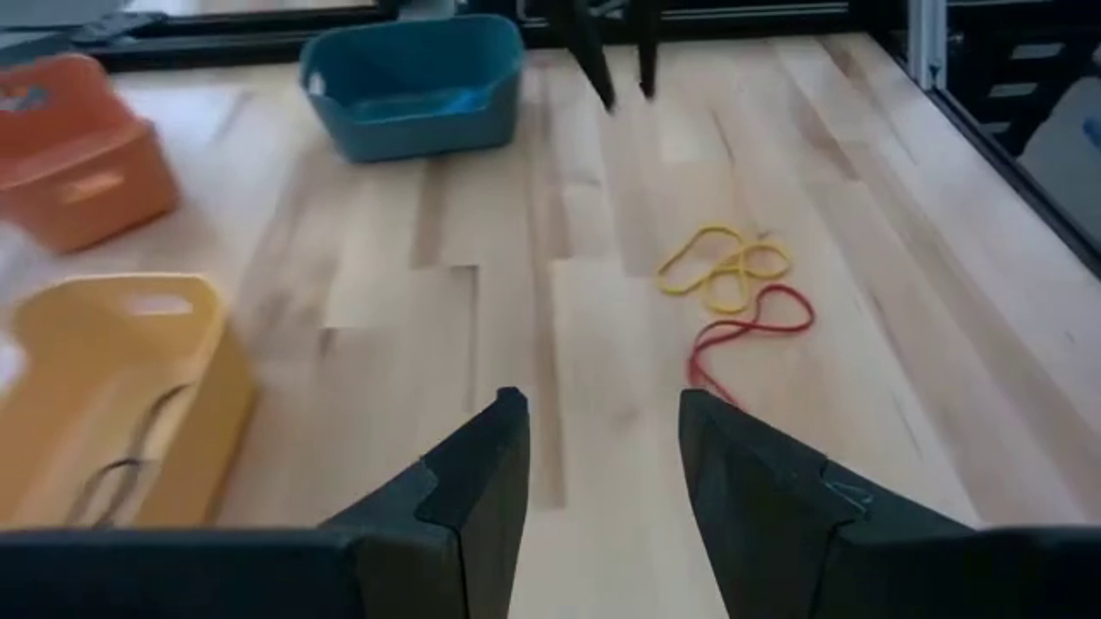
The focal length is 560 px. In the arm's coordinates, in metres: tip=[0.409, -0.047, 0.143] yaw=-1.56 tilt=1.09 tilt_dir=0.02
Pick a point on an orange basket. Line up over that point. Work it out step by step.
Orange basket: pixel (86, 174)
Going straight down, the gripper lands at: (589, 615)
Error right in the image ≈ -0.291 m
Error up in the image ≈ 0.224 m
Image right, in the arm's axes = (cos(yaw), sin(yaw)) = (cos(-1.56), sin(-1.56)) = (0.011, -1.000)
Image up, in the arm's axes = (-sin(yaw), cos(yaw)) = (1.000, 0.011)
Move = error right × image right + error up × image up = -0.291 × (0.011, -1.000) + 0.224 × (1.000, 0.011) = (0.221, 0.293) m
Target = tip + move = (0.409, -0.047) + (0.221, 0.293) = (0.630, 0.246) m
Distance to move = √(0.221² + 0.293²) = 0.367 m
Lined up already (within 0.02 m)? 0.367 ≥ 0.02, so no
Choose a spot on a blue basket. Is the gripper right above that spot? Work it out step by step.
Blue basket: pixel (410, 83)
Going straight down, the gripper lands at: (589, 615)
Error right in the image ≈ -0.130 m
Error up in the image ≈ 0.385 m
Image right, in the arm's axes = (cos(yaw), sin(yaw)) = (cos(-1.56), sin(-1.56)) = (0.011, -1.000)
Image up, in the arm's axes = (-sin(yaw), cos(yaw)) = (1.000, 0.011)
Move = error right × image right + error up × image up = -0.130 × (0.011, -1.000) + 0.385 × (1.000, 0.011) = (0.384, 0.134) m
Target = tip + move = (0.409, -0.047) + (0.384, 0.134) = (0.793, 0.087) m
Distance to move = √(0.384² + 0.134²) = 0.407 m
Lined up (within 0.02 m)? 0.407 ≥ 0.02, so no
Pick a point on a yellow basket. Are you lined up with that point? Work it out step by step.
Yellow basket: pixel (135, 361)
Going straight down, the gripper lands at: (589, 615)
Error right in the image ≈ -0.234 m
Error up in the image ≈ 0.119 m
Image right, in the arm's axes = (cos(yaw), sin(yaw)) = (cos(-1.56), sin(-1.56)) = (0.011, -1.000)
Image up, in the arm's axes = (-sin(yaw), cos(yaw)) = (1.000, 0.011)
Move = error right × image right + error up × image up = -0.234 × (0.011, -1.000) + 0.119 × (1.000, 0.011) = (0.116, 0.235) m
Target = tip + move = (0.409, -0.047) + (0.116, 0.235) = (0.525, 0.188) m
Distance to move = √(0.116² + 0.235²) = 0.262 m
Lined up (within 0.02 m)? 0.262 ≥ 0.02, so no
